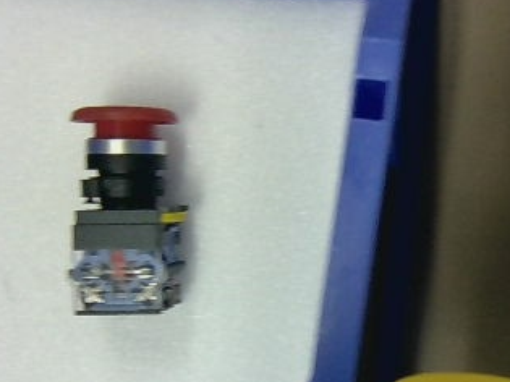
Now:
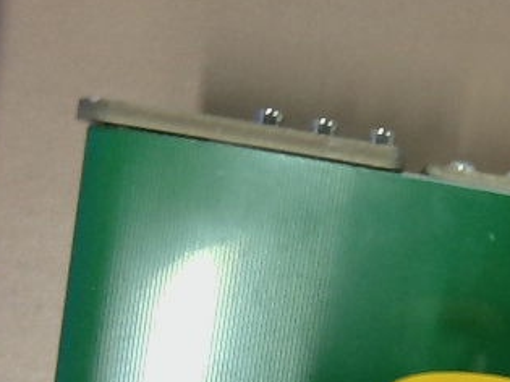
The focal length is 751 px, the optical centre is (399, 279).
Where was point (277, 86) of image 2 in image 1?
out of view
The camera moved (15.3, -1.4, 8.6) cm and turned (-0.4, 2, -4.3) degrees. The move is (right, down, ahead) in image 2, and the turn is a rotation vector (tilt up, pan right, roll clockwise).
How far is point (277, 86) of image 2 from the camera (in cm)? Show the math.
Same point in image 1: out of view, so can't triangulate
Estimated depth ≈ 25.0 cm
